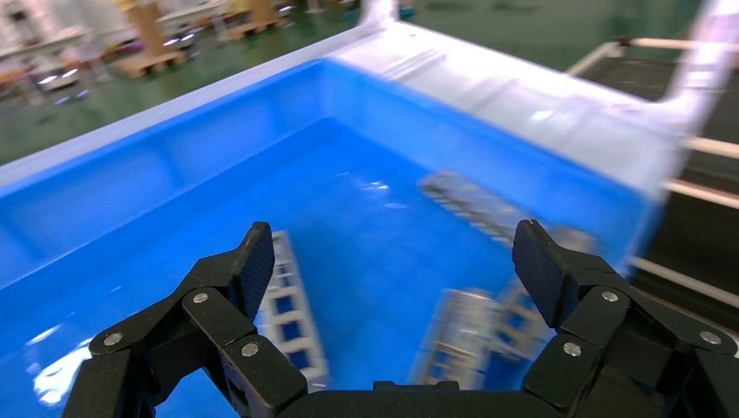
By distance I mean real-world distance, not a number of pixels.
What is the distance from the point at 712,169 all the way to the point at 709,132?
0.439 feet

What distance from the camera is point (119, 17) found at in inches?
141.07

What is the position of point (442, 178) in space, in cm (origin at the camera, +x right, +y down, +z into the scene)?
(6.9, -3.3, 36.6)

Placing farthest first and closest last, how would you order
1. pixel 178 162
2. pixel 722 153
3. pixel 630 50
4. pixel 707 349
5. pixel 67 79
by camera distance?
pixel 67 79, pixel 630 50, pixel 722 153, pixel 178 162, pixel 707 349

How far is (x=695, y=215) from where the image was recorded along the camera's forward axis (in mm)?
1290

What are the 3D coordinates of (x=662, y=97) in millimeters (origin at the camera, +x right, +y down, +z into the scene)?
(832, -330, 1069)

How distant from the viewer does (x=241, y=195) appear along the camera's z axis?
0.373 m

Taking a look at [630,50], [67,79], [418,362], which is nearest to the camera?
[418,362]

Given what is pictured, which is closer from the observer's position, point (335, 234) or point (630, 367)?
point (630, 367)

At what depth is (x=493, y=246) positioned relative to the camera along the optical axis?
1.046 feet

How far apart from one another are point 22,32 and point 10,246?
418.0 cm

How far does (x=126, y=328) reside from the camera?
0.311 feet

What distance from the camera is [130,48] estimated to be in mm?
3714

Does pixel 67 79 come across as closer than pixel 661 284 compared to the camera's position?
No

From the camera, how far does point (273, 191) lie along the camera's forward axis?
1.236ft

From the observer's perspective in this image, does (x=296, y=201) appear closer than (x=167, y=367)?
No

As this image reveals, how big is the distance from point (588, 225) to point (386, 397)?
0.274 meters

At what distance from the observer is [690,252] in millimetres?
1183

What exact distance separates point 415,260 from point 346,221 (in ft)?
0.247

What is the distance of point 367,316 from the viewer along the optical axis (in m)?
0.280

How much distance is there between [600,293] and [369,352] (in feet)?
0.606

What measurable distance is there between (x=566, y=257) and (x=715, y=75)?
1.317 ft

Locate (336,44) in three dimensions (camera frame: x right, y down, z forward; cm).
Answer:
(-5.1, -25.4, 56.9)
